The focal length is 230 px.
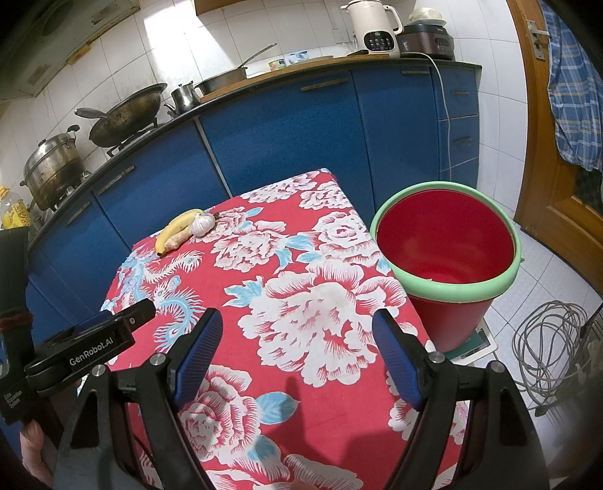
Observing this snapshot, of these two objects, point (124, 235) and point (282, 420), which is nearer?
point (282, 420)

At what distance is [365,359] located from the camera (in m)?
0.180

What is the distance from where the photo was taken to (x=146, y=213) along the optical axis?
1.869ft

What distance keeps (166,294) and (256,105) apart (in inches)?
19.92

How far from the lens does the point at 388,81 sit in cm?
57.6

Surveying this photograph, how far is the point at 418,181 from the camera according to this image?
33.38 inches

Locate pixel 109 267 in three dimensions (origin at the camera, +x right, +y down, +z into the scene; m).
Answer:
(-0.644, 0.060, 0.587)

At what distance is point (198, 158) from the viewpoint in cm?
55.3

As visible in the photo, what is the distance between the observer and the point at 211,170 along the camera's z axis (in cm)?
58.6

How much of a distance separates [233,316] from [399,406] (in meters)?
0.202

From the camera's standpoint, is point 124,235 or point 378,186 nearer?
point 124,235

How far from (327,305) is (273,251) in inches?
5.10

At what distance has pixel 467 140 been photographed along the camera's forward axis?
0.816m

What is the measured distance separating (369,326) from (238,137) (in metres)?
0.567

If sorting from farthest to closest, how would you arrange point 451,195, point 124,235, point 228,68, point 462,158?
point 462,158 > point 228,68 > point 124,235 > point 451,195

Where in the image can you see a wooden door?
(546,150)

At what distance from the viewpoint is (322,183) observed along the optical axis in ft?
1.497

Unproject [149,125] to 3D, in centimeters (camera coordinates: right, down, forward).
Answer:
(-57.2, -47.2, 65.0)
